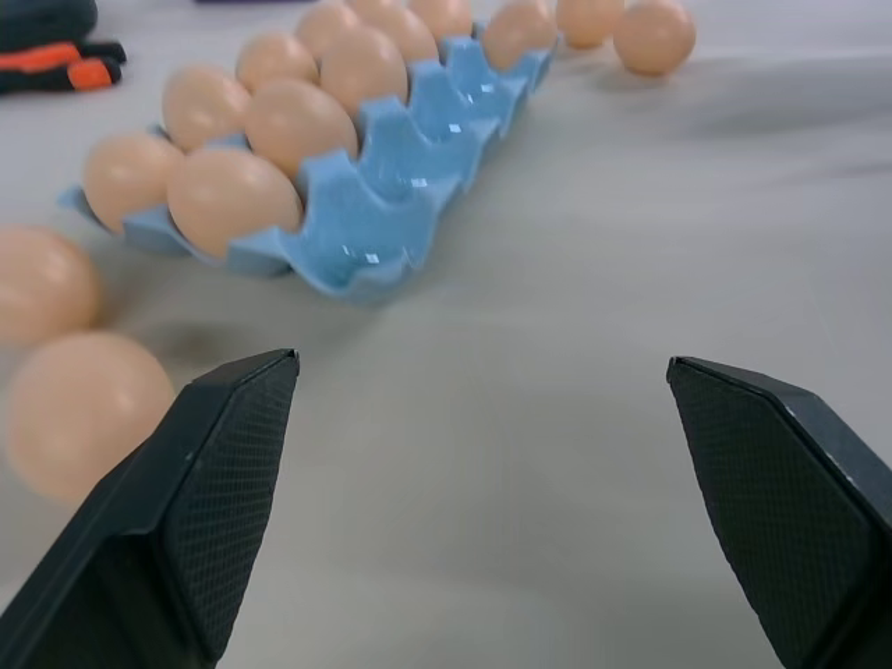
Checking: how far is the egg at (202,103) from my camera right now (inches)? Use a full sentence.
The estimated depth of the egg at (202,103) from the camera is 8.7 in.
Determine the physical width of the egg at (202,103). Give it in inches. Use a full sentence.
Measured across, the egg at (202,103) comes to 1.4 in.
